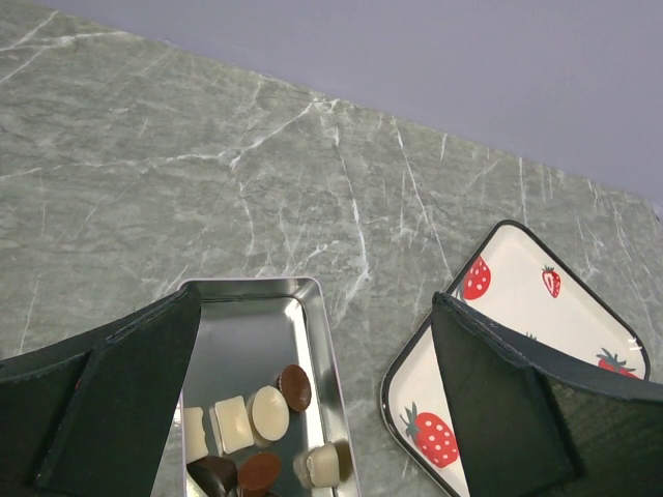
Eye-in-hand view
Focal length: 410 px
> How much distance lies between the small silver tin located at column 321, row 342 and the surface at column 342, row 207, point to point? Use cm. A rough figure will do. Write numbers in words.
eighteen centimetres
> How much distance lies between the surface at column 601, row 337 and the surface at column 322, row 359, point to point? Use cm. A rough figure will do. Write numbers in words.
forty-one centimetres
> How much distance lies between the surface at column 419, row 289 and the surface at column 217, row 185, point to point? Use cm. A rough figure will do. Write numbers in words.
twenty-four centimetres
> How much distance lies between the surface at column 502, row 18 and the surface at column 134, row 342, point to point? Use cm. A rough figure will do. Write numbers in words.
fifty-three centimetres
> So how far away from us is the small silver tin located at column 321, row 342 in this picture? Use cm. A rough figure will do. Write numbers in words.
thirty-four centimetres
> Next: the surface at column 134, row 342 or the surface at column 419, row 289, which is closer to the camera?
the surface at column 134, row 342
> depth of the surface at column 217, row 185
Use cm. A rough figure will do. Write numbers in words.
forty-one centimetres
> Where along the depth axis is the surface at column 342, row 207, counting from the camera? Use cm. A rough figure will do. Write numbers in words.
forty-six centimetres
